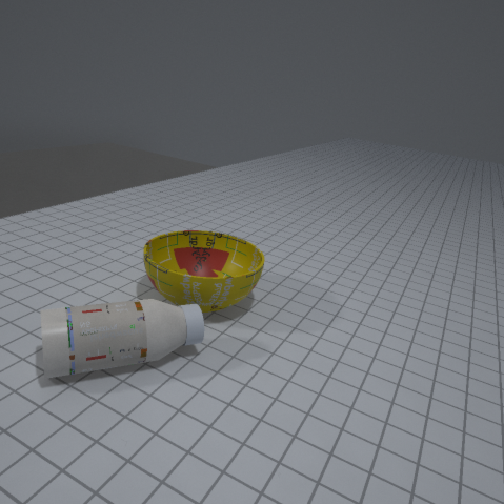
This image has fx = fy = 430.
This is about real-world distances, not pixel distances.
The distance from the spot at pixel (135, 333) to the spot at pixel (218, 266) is 6.3 in.
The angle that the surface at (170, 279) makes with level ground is 85 deg.
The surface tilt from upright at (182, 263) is 37 deg.
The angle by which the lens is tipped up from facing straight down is 68 deg.
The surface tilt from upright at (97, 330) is 44 deg.
